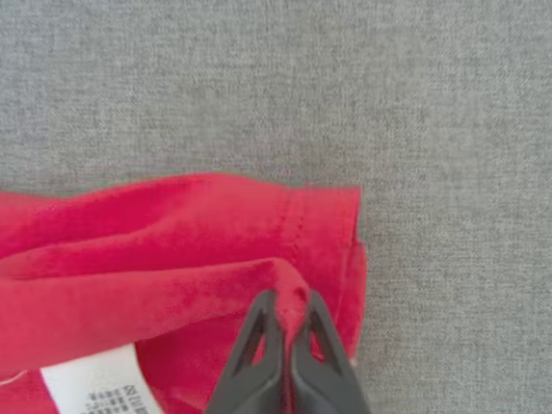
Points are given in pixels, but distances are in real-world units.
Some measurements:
Q1. how far the point at (56, 87) from the point at (512, 151)
A rough figure will do.
A1. Roughly 141mm.

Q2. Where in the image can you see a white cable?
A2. I can't answer that: there isn't a white cable in the photo.

Q3. Tell me the distance from the camera to the point at (39, 153). A rough figure will do.
A3. Around 151mm.

Q4. So how far away from us is the white care label in this picture? A rough figure will do.
A4. Estimated at 115mm.

